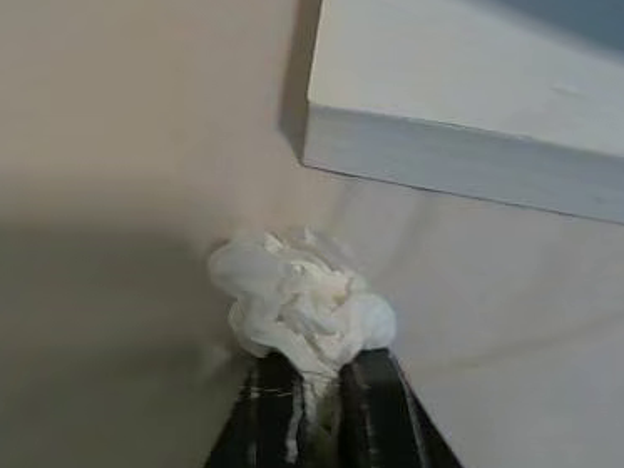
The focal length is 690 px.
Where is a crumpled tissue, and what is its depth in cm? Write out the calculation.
Pixel: (301, 298)
Opposite edges: (228, 240), (350, 362)
Size in pixels = √((350 - 228)² + (362 - 240)²) = 173 px
Real size ≈ 2.3 cm
Depth = focal length · real size / size in pixels = 690 · 2.3 / 173 = 9.2 cm
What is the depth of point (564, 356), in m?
0.117
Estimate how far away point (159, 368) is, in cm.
10.4
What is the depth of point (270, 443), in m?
0.076
